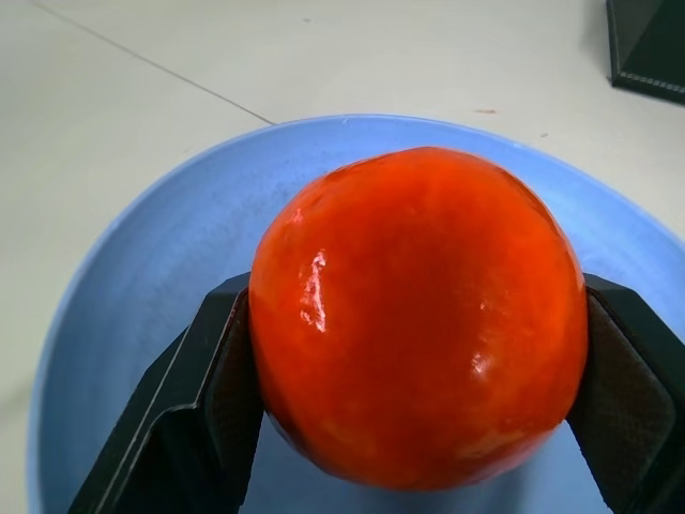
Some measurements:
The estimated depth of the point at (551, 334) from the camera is 2.5 inches.
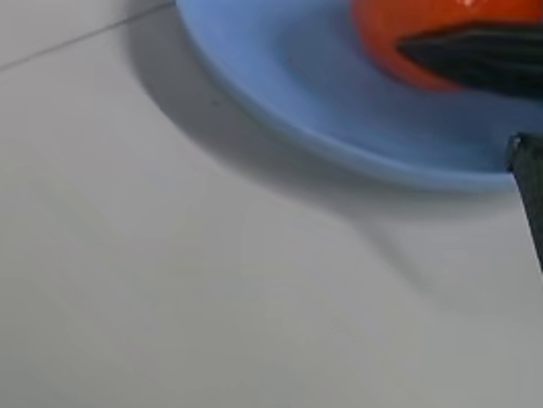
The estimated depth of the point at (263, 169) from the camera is 11.6 inches.
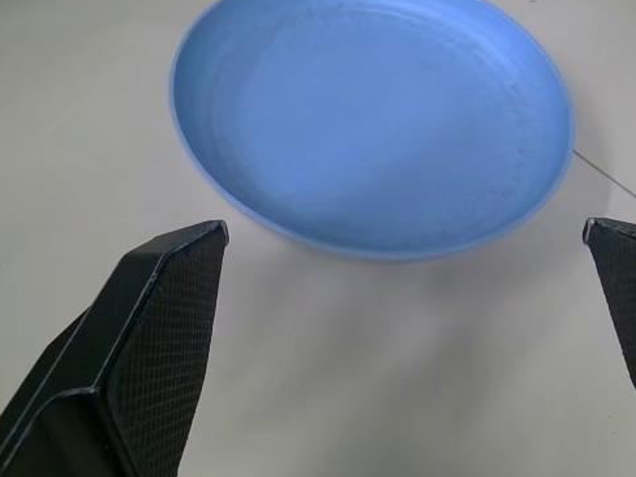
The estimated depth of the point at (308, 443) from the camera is 7.3 inches.
